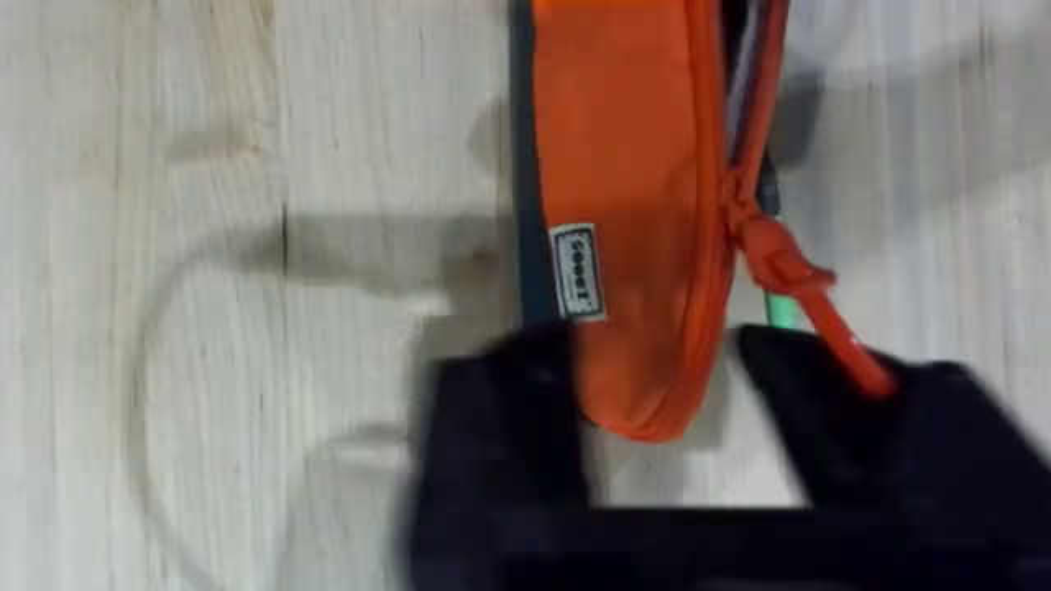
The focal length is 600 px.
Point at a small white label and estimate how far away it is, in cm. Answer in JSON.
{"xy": [575, 253], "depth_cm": 21.3}
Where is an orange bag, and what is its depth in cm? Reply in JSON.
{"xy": [647, 179], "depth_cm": 19.5}
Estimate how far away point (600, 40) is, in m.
0.201
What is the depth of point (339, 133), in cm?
25.8
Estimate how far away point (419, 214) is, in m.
0.261
